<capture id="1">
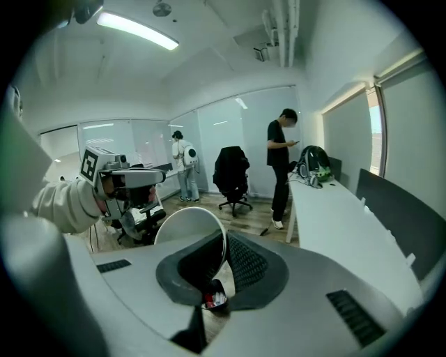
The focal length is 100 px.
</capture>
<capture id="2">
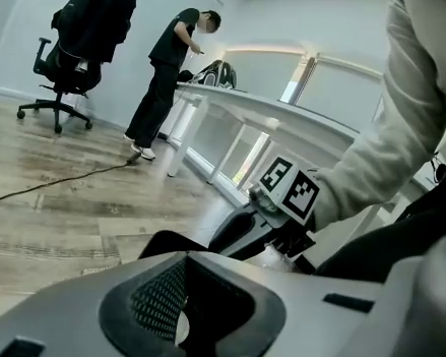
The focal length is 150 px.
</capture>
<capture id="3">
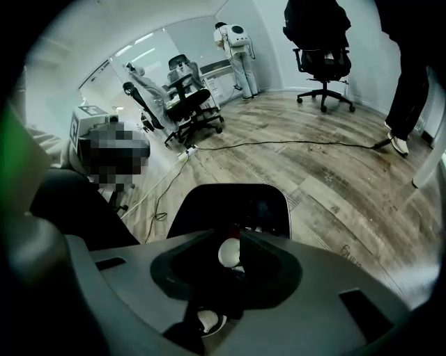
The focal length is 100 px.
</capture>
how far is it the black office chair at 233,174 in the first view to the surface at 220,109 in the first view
5.2 ft
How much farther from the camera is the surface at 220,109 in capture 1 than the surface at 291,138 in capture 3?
4.7 ft
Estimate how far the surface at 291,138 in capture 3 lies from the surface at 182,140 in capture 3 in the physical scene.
4.2 ft
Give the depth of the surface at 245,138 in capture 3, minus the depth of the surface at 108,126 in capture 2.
-1.8 ft
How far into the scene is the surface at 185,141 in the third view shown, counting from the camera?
3.4 ft
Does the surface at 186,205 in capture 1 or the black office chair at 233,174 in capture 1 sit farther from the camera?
the surface at 186,205 in capture 1
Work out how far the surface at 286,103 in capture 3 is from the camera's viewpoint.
3.4 ft
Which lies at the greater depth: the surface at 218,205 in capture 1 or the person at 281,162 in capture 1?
the surface at 218,205 in capture 1
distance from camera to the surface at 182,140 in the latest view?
4.3 ft
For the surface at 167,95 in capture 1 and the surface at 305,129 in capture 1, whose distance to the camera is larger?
the surface at 167,95 in capture 1
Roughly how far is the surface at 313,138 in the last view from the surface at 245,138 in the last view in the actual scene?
1.6 ft
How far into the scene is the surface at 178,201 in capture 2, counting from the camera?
3.0 ft
